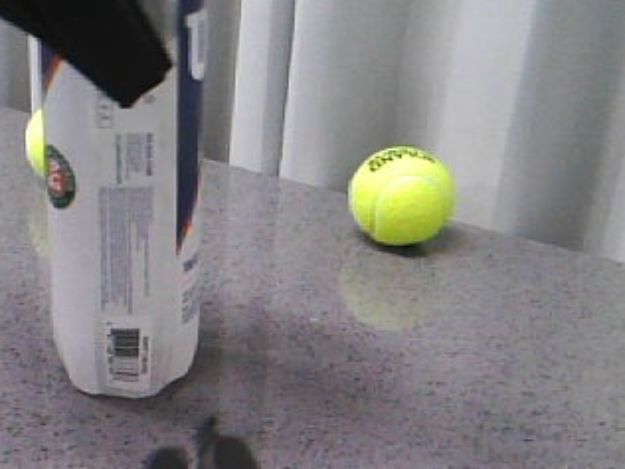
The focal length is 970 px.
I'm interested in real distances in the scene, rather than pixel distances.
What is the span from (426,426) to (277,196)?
29.8cm

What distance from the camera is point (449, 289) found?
62.4 centimetres

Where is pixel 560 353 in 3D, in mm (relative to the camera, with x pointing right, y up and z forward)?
(135, -66, 564)

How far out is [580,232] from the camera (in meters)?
0.74

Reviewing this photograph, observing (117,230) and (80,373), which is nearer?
(117,230)

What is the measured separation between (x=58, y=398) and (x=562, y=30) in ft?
1.35

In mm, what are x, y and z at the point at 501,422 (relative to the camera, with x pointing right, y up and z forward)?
(91, -92, 494)

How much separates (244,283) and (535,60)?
0.25 meters

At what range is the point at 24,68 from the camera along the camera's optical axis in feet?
2.97

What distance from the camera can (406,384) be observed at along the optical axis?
1.692ft

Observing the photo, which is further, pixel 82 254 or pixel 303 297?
pixel 303 297

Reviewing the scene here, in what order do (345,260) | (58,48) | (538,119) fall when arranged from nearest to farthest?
1. (58,48)
2. (345,260)
3. (538,119)

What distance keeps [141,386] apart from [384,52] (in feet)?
1.21

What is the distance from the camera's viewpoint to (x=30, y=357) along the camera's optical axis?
499 millimetres

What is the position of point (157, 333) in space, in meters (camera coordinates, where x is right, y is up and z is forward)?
(-0.074, -0.047, 0.458)

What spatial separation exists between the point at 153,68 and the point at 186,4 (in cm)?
3.8

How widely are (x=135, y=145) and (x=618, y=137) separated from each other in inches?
16.10

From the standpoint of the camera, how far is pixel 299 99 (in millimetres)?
758

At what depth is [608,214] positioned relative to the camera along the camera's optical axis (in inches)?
28.45

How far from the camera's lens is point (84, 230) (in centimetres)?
43.3

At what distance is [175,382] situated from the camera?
0.49 meters

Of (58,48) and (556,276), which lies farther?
(556,276)

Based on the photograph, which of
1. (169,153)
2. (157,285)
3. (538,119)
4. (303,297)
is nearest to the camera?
(169,153)
